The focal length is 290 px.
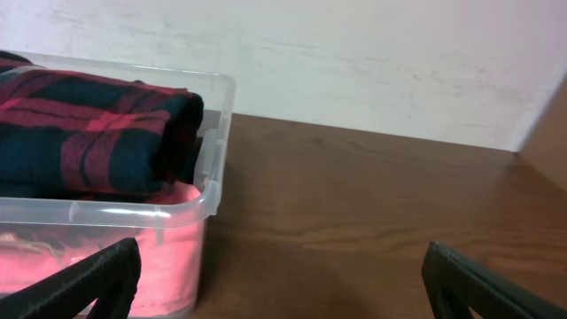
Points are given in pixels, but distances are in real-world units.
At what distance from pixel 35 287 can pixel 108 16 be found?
60.1cm

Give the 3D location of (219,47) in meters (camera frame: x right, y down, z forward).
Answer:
(-0.117, -0.211, 0.546)

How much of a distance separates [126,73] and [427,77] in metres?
0.533

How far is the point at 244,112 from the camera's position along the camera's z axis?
2.010ft

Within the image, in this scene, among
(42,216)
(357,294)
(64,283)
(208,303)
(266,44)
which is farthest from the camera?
(266,44)

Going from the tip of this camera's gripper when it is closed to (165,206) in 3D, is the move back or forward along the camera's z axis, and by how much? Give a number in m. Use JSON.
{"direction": "forward", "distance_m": 0.062}

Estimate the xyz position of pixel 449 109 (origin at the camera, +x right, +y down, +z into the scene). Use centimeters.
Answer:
(35.6, -10.3, 60.2)

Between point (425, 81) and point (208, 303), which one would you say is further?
point (425, 81)

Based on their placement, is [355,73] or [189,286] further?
[355,73]

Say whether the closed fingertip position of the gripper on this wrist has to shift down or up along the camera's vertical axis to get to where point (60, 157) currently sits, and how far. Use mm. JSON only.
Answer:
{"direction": "up", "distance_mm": 35}

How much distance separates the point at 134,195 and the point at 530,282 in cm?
41.6

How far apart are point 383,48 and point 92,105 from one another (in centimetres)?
50.5

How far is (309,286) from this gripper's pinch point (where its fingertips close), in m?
0.209

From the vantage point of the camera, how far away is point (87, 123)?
0.596ft

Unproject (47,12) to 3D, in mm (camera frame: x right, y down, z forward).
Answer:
(-426, -265, 519)

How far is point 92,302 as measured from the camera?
0.074m

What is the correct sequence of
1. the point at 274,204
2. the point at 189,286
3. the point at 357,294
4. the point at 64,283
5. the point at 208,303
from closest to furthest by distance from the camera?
the point at 64,283 → the point at 189,286 → the point at 208,303 → the point at 357,294 → the point at 274,204

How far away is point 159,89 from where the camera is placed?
248 mm

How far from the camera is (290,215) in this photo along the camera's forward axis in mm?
365

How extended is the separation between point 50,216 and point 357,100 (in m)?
0.547

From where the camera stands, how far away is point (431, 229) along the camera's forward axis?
1.239 ft

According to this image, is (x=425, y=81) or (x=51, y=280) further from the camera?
(x=425, y=81)

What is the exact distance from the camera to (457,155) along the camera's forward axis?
22.92 inches

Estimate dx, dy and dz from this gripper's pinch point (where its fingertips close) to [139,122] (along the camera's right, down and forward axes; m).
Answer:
(-0.090, -0.057, 0.087)

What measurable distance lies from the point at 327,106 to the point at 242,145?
21.1cm

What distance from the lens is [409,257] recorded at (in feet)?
1.085

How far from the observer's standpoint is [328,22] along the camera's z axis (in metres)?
0.523
